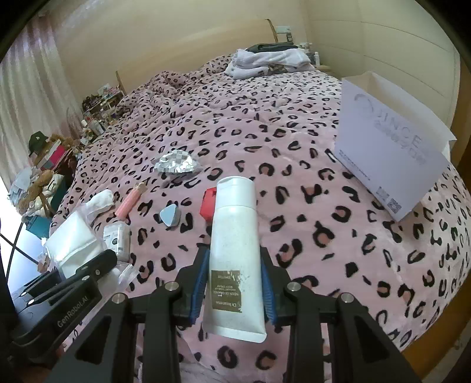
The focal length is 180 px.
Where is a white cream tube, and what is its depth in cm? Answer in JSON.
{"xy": [234, 299], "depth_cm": 8.9}
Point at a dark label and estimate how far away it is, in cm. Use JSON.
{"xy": [224, 282], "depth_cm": 9.4}
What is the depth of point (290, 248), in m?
0.257
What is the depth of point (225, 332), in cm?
8.5
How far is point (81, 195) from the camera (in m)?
0.530
